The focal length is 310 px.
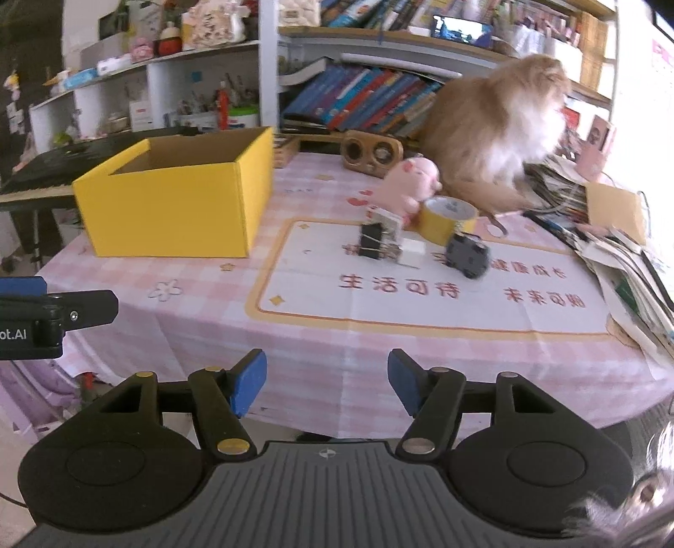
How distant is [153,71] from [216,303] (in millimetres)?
866

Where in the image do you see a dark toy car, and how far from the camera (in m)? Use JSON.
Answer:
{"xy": [468, 255], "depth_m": 0.339}

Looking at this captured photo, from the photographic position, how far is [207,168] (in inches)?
11.43

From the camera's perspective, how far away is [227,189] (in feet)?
1.005

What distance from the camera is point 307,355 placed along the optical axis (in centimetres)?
27.8

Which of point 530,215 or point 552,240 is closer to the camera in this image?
point 552,240

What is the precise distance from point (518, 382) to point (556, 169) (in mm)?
692

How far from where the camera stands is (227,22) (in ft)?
1.759

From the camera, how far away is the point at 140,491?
3.8 centimetres

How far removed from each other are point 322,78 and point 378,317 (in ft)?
2.248

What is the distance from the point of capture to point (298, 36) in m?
0.631

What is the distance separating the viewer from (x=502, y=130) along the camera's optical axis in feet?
1.546

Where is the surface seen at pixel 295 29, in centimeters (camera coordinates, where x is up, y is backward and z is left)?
(58.6, -56.2, 6.9)

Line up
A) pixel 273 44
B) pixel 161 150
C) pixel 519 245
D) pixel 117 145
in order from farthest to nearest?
pixel 117 145 > pixel 273 44 > pixel 161 150 > pixel 519 245

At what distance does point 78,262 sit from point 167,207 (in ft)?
0.606

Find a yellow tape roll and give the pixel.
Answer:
(447, 217)

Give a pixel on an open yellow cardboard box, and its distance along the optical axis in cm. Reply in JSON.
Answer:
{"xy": [177, 202], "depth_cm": 31.3}

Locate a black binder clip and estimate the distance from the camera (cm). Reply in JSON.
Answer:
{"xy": [373, 245], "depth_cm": 35.9}

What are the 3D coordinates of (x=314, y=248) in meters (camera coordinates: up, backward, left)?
(0.038, -0.383, 0.013)

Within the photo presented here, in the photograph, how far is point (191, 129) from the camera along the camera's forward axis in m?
0.744

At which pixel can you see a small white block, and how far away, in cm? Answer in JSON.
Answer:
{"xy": [413, 249], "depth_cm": 34.7}

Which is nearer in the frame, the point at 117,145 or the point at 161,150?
the point at 161,150

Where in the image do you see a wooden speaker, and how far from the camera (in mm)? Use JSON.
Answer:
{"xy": [371, 152], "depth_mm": 576}
